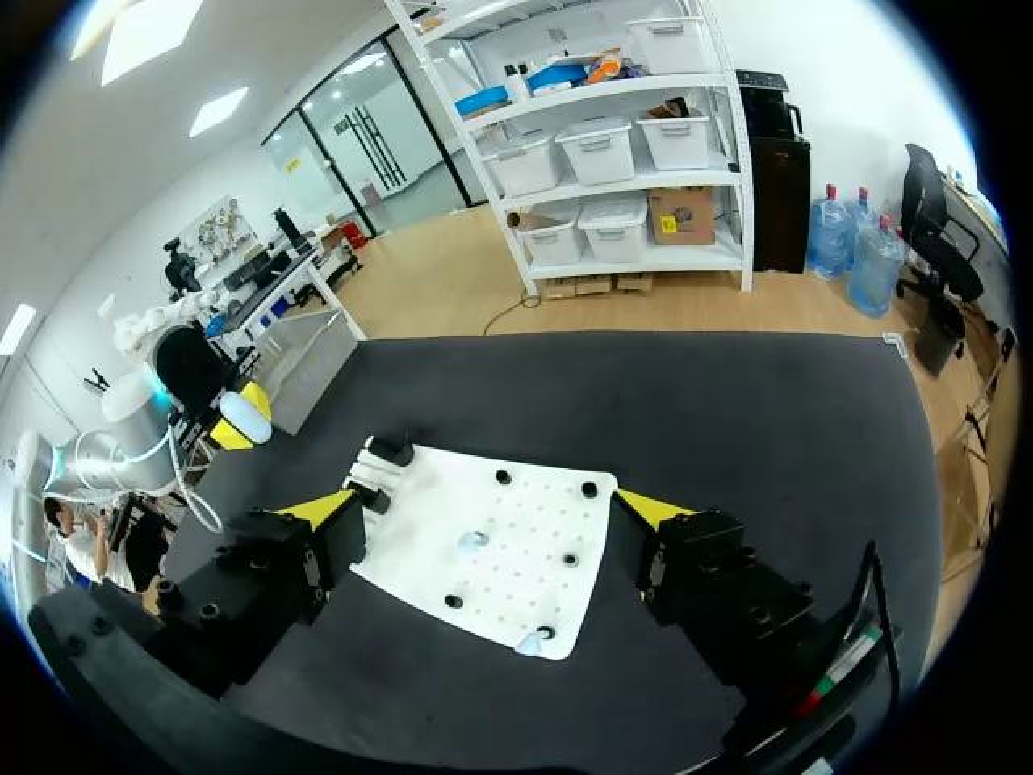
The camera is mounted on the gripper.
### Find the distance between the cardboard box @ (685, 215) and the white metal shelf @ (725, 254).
~26.5 cm

